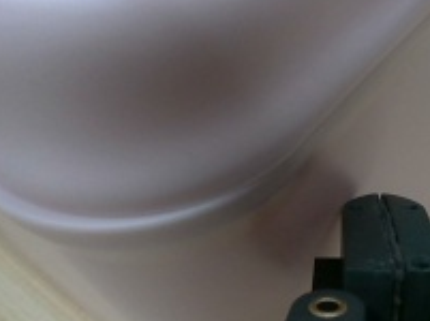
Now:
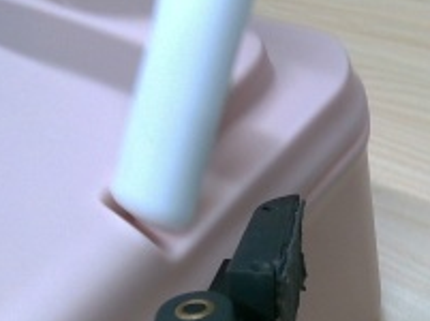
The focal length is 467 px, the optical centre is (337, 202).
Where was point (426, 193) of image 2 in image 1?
hidden
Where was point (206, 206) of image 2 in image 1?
moved
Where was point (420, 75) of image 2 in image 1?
hidden
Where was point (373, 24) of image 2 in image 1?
out of view
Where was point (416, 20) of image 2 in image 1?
out of view
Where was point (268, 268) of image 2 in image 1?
on the gripper
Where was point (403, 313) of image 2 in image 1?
out of view
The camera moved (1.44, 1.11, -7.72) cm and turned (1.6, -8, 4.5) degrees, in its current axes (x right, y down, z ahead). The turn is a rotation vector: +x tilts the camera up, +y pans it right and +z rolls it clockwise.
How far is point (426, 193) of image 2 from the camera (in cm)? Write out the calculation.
Same point in image 1: hidden, so can't triangulate
Estimated depth ≈ 28.8 cm
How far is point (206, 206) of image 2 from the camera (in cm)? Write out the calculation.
Same point in image 1: it moved, so can't triangulate
Estimated depth ≈ 10.6 cm
